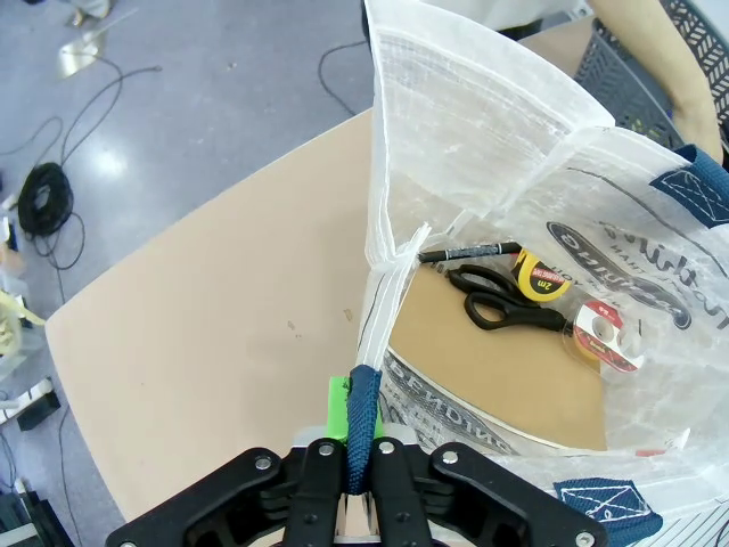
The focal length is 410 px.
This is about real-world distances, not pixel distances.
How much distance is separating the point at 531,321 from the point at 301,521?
0.30 meters

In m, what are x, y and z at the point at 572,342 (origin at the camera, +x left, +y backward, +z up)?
(-0.183, -0.327, -0.056)

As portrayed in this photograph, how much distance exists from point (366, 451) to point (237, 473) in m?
0.04

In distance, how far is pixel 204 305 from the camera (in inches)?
16.40

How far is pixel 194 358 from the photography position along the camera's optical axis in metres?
0.41

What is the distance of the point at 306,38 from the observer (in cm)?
147.2

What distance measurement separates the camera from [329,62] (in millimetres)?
1444

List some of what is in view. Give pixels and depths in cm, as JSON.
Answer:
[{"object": "bare grey floor", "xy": [206, 68], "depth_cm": 149.2}]

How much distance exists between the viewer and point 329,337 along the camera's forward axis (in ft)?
1.32

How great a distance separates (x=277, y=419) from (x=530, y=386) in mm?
242

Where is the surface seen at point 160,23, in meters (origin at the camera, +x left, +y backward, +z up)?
(0.993, -1.586, 1.250)

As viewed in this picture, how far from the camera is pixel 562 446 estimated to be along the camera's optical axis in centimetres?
29.5

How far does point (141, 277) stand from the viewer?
1.403 ft

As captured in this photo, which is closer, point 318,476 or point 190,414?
point 318,476

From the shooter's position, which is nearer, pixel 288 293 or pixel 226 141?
pixel 288 293

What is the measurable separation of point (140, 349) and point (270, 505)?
0.40m

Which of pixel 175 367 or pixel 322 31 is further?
pixel 322 31

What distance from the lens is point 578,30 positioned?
41.5 centimetres
